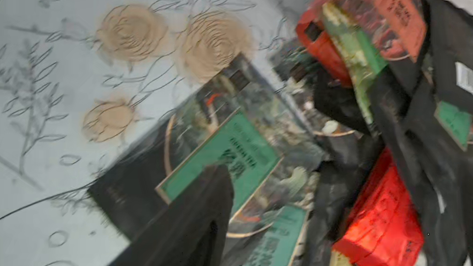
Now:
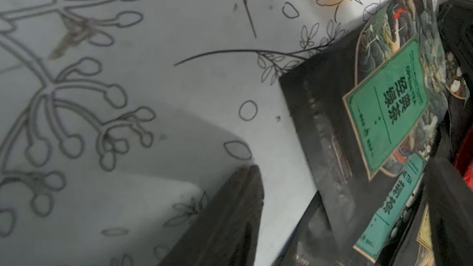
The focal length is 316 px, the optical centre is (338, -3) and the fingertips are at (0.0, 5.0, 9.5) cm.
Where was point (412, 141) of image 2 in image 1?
[263, 200]
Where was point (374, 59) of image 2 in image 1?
[188, 146]
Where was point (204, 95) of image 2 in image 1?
[11, 243]
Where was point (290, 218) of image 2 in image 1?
out of view
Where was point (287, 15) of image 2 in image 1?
[67, 164]
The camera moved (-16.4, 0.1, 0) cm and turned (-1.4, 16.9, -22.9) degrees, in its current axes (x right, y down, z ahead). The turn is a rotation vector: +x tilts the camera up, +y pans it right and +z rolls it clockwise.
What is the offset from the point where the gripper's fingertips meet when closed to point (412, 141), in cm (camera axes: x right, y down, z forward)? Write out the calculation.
Match in image 1: (263, 200)
Lens distortion: small
Without the rotation = (263, 200) rotated by (1.4, -16.9, 22.9) degrees = (70, 150)
Parallax in x = 70 - 412 = -342 px
Pixels from centre = 70 - 338 = -268 px
Depth = (focal length * move right - pixels from centre * move ahead) / parallax = (316 * (-16.4) - (-268) * 0) / (-342) = (-5182.4 - 0) / (-342) = -5182.4 / (-342) = 15.2 cm
Right of the camera: about 3.5 cm
Down from the camera: about 6.4 cm
From the fingertips = (right, down, depth) - fingertips = (3.5, 6.4, 15.2) - (0.0, 5.0, 9.5) = (3.5, 1.4, 5.7) cm
Between the fingers? no
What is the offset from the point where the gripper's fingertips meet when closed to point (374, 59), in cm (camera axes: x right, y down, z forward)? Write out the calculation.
Match in image 1: (188, 146)
Lens distortion: small
Without the rotation = (188, 146) rotated by (1.4, -16.9, 22.9) degrees = (-7, 65)
Parallax in x = -7 - 374 = -381 px
Pixels from centre = -7 - 338 = -345 px
Depth = (focal length * move right - pixels from centre * move ahead) / parallax = (316 * (-16.4) - (-345) * 0) / (-381) = (-5182.4 - 0) / (-381) = -5182.4 / (-381) = 13.6 cm
Right of the camera: about 1.5 cm
Down from the camera: about 2.5 cm
From the fingertips = (right, down, depth) - fingertips = (1.5, 2.5, 13.6) - (0.0, 5.0, 9.5) = (1.5, -2.5, 4.1) cm
Between the fingers? no
